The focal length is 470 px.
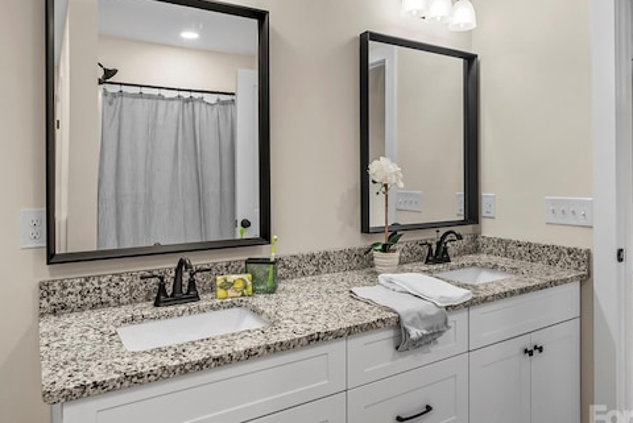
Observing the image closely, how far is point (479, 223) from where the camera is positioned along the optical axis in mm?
2585

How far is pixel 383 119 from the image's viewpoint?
220cm

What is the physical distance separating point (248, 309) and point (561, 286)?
1.33 metres

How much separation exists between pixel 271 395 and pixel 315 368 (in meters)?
0.15

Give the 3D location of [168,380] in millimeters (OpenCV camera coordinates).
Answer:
(-349, 395, 1108)

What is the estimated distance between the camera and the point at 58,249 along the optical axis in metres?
1.48

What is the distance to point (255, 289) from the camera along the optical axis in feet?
5.71

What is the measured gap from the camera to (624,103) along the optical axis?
2.01 meters

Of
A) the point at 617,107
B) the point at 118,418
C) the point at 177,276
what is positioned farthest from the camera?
the point at 617,107

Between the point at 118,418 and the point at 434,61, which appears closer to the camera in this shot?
the point at 118,418

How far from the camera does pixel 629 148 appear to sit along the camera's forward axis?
2.03m

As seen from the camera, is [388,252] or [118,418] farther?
[388,252]

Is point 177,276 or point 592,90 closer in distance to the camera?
point 177,276

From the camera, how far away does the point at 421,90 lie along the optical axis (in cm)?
237

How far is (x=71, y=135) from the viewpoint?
1493mm

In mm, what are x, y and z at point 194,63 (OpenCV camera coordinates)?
(-447, -540, 1702)

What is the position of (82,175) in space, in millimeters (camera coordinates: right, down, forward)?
(-764, -116, 1517)

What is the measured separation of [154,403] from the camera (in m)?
1.10

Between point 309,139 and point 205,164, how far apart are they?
482 millimetres

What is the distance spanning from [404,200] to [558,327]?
85 cm

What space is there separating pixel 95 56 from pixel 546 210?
6.63ft

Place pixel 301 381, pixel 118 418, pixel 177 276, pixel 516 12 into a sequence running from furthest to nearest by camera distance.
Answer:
pixel 516 12
pixel 177 276
pixel 301 381
pixel 118 418

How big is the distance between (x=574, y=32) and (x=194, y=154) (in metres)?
1.75
